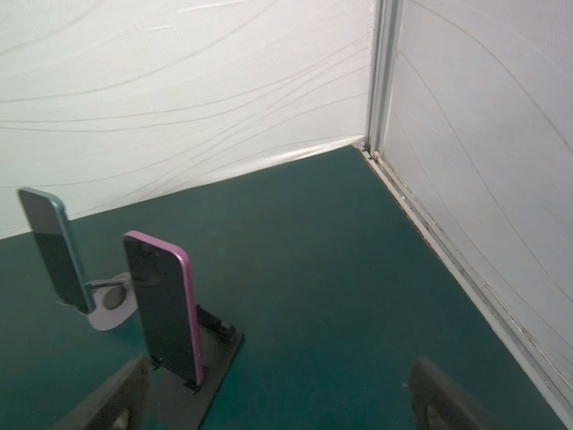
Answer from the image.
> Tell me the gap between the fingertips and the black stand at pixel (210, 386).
25.2 centimetres
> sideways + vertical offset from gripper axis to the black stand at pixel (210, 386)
7.5 centimetres left; 20.3 centimetres down
